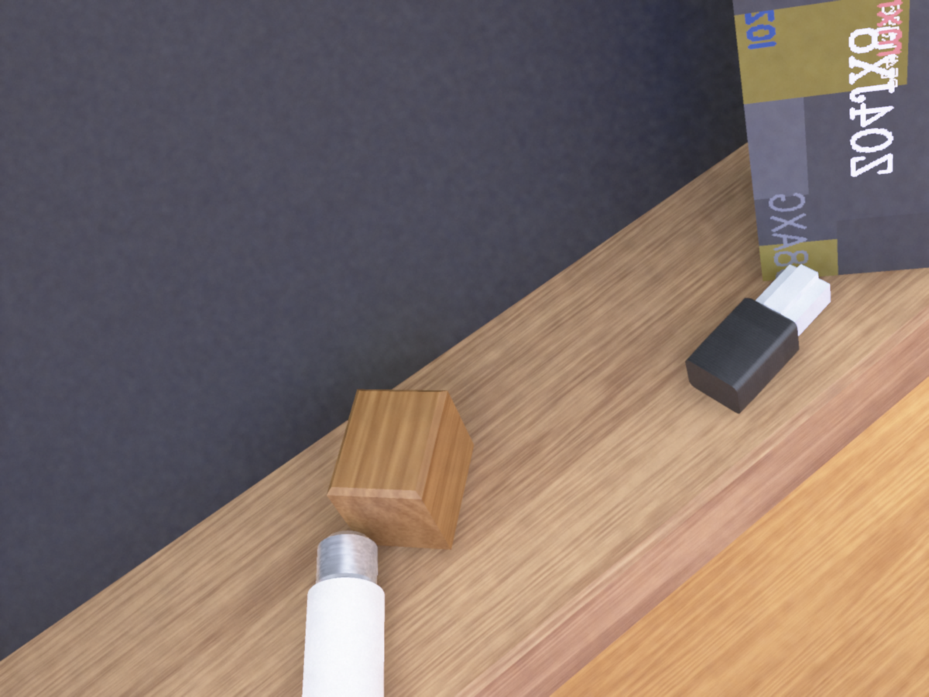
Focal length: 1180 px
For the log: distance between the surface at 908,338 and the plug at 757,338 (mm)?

39 millimeters

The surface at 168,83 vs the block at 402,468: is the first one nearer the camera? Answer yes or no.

yes

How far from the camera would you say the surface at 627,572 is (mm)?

268 millimeters

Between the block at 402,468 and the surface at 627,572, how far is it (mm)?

56 millimeters

